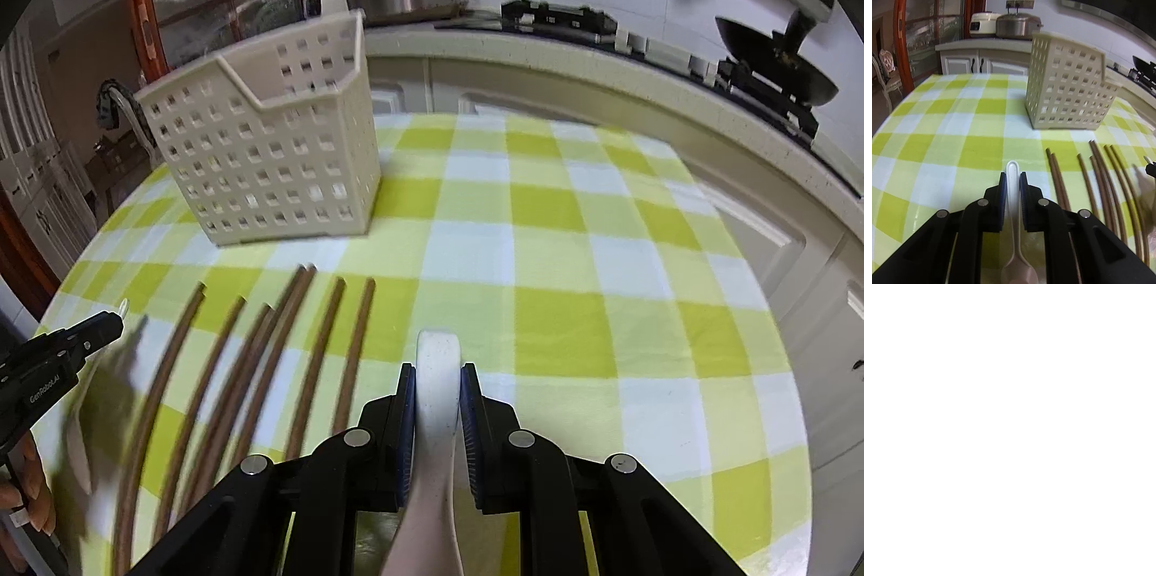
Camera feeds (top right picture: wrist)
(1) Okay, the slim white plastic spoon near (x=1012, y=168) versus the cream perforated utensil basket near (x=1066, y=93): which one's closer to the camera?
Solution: It's the slim white plastic spoon.
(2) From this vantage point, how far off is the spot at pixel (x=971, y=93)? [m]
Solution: Estimated at 0.294 m.
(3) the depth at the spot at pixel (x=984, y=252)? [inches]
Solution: The spot at pixel (x=984, y=252) sits about 3.7 in away.
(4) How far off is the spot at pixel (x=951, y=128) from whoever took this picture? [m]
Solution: 0.205 m from the camera.
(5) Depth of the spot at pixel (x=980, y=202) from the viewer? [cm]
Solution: Estimated at 7.9 cm.
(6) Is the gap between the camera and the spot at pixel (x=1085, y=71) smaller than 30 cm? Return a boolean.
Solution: True
